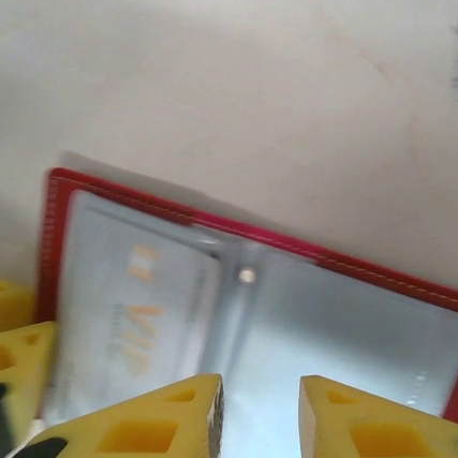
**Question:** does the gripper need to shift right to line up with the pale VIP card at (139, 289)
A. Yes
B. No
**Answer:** B

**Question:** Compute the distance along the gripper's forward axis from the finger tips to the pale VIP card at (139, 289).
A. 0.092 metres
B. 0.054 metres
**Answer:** B

